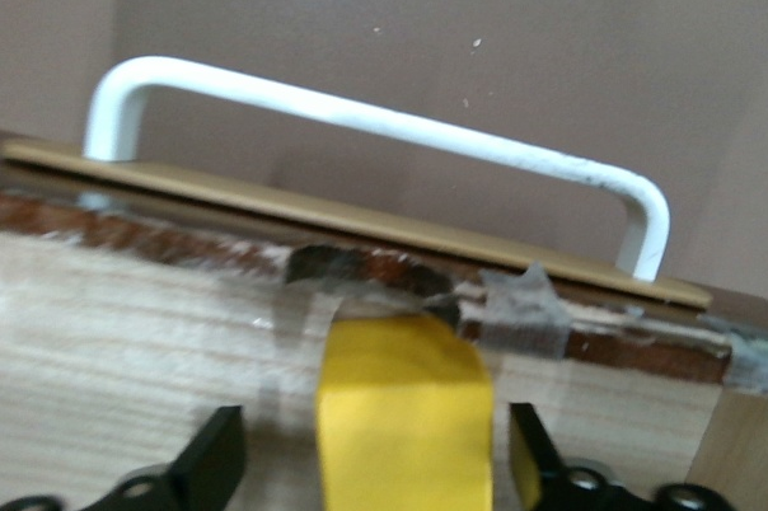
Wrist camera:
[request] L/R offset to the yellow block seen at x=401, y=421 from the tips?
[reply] Right 8 millimeters.
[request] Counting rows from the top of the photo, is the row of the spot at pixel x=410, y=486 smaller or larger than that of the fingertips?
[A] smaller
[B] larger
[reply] [B]
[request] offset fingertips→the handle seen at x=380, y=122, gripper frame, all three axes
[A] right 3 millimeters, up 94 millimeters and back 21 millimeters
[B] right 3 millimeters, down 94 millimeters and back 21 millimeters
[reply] [A]
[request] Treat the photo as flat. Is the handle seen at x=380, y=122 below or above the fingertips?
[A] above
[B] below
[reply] [A]
